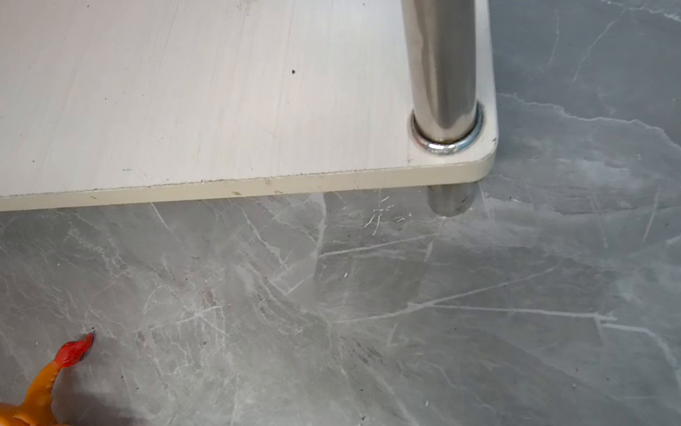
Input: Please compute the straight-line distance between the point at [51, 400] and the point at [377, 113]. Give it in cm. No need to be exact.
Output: Close to 24 cm.
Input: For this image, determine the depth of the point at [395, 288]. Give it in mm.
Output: The depth is 201 mm.
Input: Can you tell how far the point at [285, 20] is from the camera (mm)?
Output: 208 mm or so.
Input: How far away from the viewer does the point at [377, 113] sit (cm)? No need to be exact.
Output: Around 17 cm.
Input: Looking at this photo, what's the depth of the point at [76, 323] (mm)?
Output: I'd say 255 mm.
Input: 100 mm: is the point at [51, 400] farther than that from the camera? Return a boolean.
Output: True
